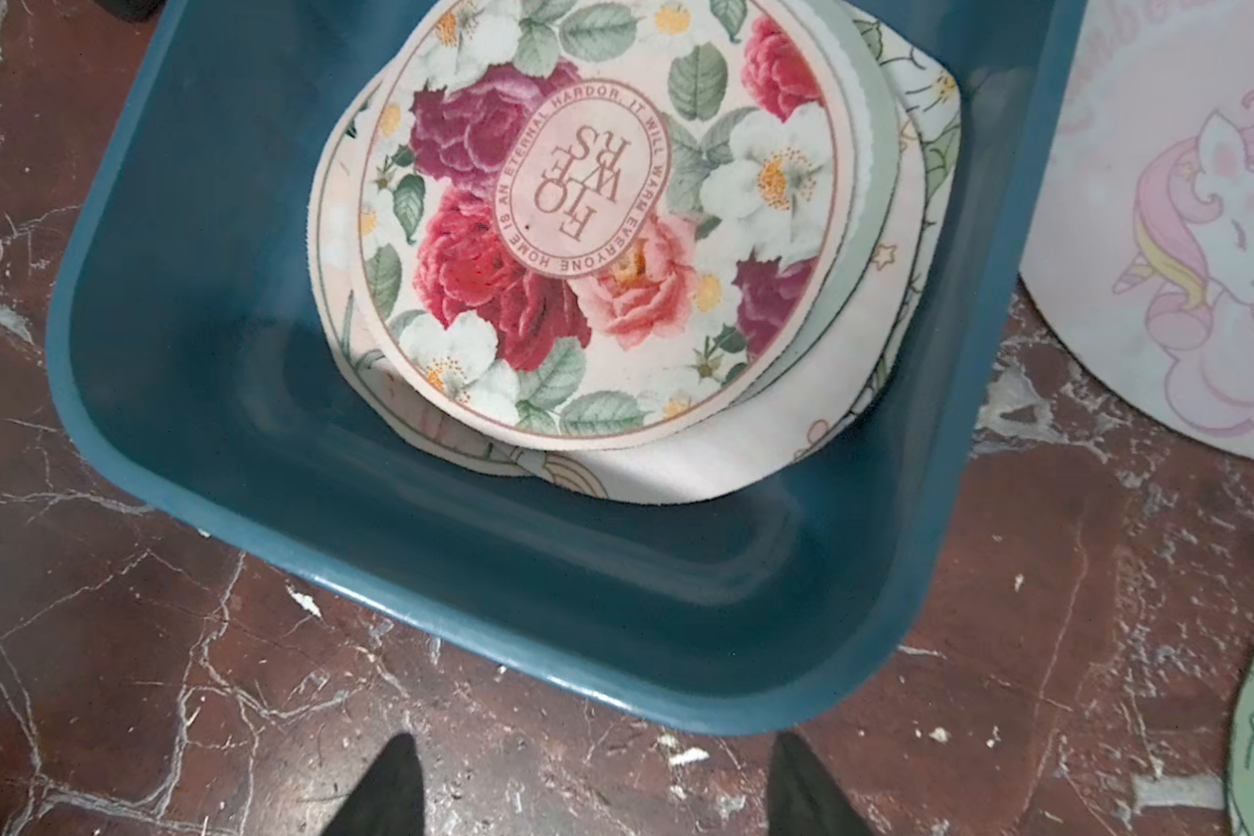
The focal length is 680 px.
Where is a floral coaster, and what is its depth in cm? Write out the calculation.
Location: (616, 138)
Edge pixels: (375, 128), (832, 262)
Span in the image = sqrt((832 - 375)^2 + (262 - 128)^2) = 476 px
Physical span: about 17.2 cm
Depth = focal length * physical span / span in the image = 680 * 17.2 / 476 = 24.6 cm
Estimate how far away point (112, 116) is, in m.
0.295
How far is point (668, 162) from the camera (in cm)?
22.7
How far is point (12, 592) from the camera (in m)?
0.263
